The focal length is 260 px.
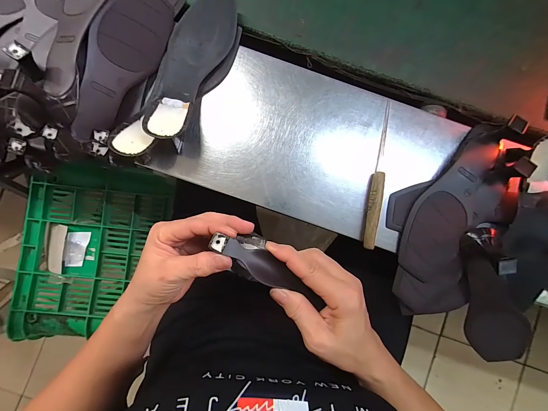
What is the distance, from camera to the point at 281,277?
10.43 inches

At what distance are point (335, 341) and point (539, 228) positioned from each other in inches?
12.39

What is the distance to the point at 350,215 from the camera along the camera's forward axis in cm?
34.6

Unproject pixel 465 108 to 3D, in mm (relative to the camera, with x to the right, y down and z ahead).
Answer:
(280, -142, 378)

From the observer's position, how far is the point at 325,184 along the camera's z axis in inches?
13.61

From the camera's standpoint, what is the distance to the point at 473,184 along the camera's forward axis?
33.4 cm

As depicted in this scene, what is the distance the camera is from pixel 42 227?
547 mm

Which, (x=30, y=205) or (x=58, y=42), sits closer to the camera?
(x=58, y=42)

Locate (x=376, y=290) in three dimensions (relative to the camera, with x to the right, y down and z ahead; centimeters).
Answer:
(19.2, 15.9, 48.6)

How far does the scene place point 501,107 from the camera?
0.38 metres

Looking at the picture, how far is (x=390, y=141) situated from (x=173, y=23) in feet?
1.09

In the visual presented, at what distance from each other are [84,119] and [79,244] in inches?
14.86

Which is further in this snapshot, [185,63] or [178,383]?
[185,63]

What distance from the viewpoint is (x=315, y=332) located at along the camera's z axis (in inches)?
9.11

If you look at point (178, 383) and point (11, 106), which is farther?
point (11, 106)

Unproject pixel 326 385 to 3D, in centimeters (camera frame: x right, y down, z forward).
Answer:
(4.6, 16.0, 22.9)

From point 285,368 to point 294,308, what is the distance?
0.06 meters

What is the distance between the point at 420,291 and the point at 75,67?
48.0 cm

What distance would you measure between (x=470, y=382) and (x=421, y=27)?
1.41 metres

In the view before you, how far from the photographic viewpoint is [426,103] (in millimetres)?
391

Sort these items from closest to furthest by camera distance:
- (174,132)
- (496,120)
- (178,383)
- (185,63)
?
(178,383)
(174,132)
(185,63)
(496,120)

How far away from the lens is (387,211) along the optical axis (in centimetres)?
34.7

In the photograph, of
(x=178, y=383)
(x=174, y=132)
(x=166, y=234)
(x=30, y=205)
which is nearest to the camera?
(x=178, y=383)
